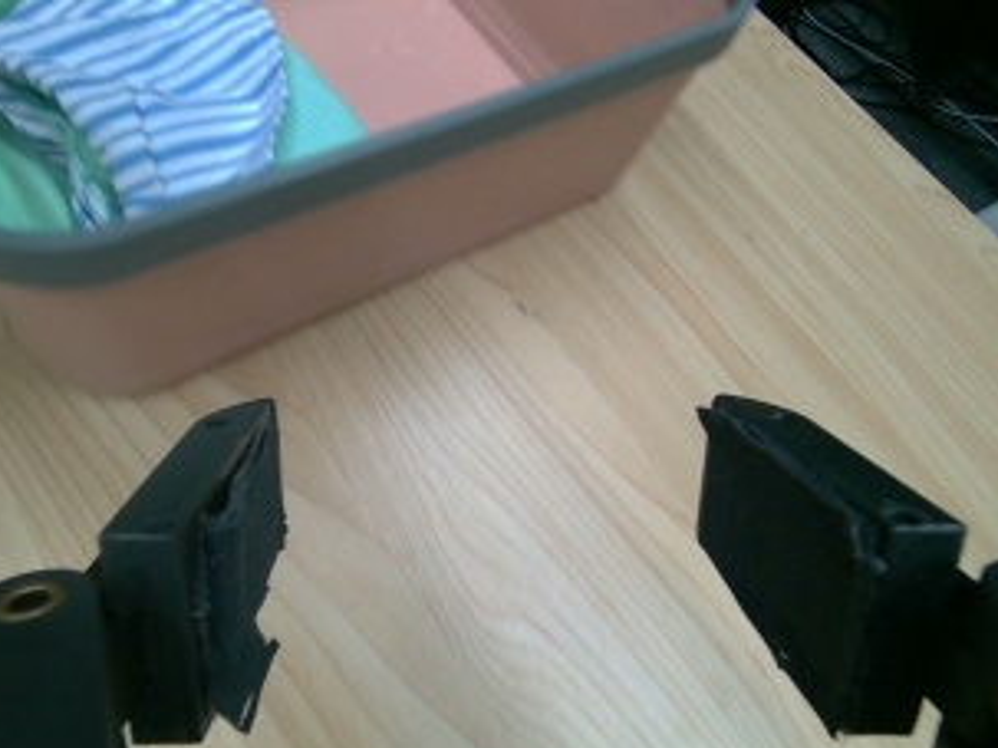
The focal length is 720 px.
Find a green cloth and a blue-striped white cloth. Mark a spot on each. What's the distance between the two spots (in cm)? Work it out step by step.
Green cloth: pixel (11, 189), depth ≈ 24.4 cm
Blue-striped white cloth: pixel (136, 84), depth ≈ 24.8 cm
Offset across the image ≈ 5.6 cm
Depth offset = 24.8 - 24.4 = 0.4 cm
Total distance = √(offset across the image² + depth offset²) = √(5.6² + 0.4²) = 5.6 cm
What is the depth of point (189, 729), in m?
0.070
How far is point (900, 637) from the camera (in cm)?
6.7
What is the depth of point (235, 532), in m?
0.074
